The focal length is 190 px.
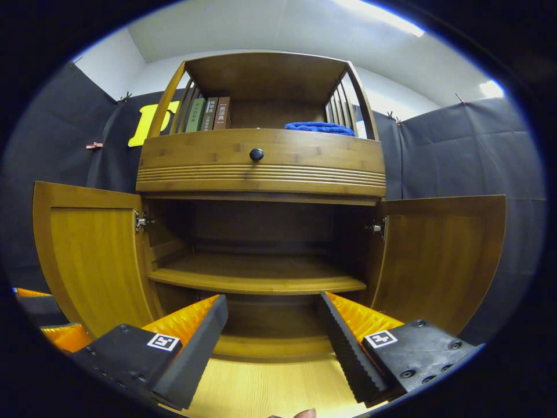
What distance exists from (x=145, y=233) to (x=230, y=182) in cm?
24.7

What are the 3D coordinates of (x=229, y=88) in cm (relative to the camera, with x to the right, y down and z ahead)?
(-19.6, -57.3, 60.5)

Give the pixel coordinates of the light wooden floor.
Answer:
[268,389]

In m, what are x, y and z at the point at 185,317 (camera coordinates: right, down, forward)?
(-0.061, 0.082, 0.092)

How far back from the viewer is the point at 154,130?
13.34 inches

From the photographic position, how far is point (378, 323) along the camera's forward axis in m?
0.078

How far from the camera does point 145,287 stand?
31.3cm

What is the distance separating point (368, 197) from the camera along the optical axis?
0.359 meters

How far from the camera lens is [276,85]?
0.603 m

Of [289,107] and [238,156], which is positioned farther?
[289,107]

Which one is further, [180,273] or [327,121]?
[327,121]

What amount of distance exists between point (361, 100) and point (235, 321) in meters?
0.933

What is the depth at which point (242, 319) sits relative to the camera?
59.7cm

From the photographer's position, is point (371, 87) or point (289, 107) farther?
point (371, 87)

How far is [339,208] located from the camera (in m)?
0.649

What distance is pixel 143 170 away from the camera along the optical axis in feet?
1.024

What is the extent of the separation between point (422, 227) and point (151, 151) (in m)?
0.547

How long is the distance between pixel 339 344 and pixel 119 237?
365 millimetres
